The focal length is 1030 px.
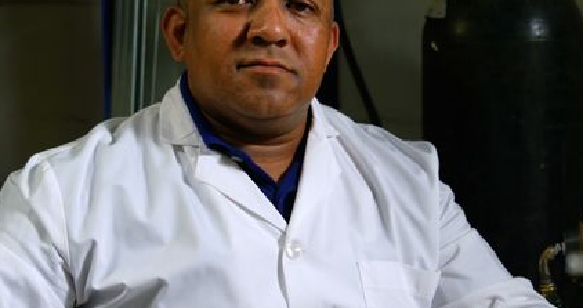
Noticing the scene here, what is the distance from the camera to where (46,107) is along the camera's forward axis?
2419 millimetres

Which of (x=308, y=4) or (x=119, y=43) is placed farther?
(x=119, y=43)

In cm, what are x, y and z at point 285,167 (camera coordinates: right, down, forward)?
(-1, 2, 130)

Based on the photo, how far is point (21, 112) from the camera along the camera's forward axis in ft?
8.04

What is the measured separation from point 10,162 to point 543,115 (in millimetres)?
1378

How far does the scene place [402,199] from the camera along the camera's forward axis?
4.25 ft

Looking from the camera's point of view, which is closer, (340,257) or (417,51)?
(340,257)

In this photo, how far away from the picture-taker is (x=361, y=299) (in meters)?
1.20

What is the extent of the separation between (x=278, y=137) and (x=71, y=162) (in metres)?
0.27

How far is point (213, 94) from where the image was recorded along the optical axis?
1217 millimetres

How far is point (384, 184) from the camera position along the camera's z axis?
1.29 meters

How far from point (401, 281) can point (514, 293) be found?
15cm

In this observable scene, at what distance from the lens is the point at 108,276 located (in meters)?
1.12

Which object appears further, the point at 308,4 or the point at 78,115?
the point at 78,115

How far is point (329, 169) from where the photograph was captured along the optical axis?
1272 mm

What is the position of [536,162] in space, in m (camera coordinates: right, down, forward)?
(0.39, 0.01, 1.64)

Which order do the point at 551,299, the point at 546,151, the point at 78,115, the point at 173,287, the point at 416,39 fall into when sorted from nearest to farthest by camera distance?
the point at 173,287, the point at 551,299, the point at 546,151, the point at 416,39, the point at 78,115

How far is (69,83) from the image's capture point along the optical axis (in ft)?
7.79

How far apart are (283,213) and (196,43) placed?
227 millimetres

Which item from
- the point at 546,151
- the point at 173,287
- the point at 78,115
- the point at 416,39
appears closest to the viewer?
the point at 173,287

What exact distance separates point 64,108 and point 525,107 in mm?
1187

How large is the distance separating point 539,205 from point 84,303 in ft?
2.67

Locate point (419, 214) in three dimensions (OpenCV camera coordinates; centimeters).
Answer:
(16, 8, 129)
